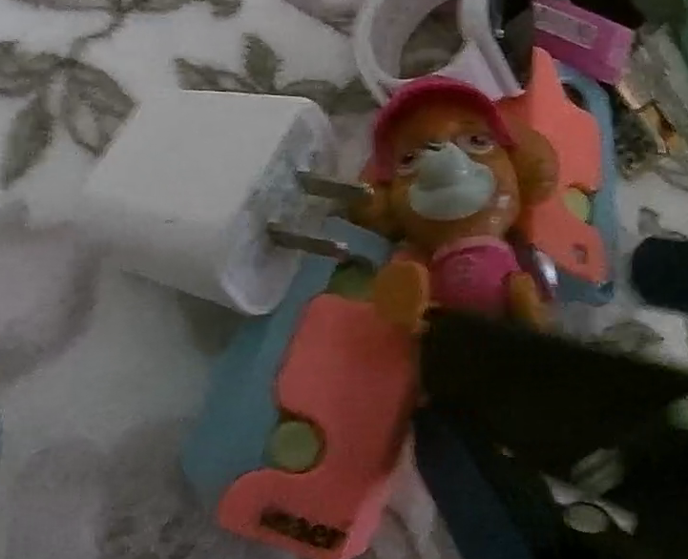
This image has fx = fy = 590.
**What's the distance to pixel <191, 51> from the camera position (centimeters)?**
It's roughly 15.6 cm from the lens.

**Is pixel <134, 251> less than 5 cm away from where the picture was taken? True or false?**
false

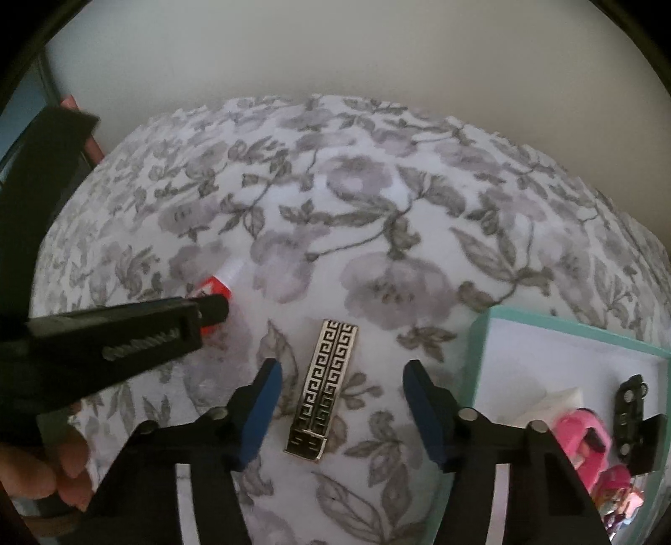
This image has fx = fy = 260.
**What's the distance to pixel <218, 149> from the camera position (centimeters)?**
It's roughly 27.2 cm from the lens.

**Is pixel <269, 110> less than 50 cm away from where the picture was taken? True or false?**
true

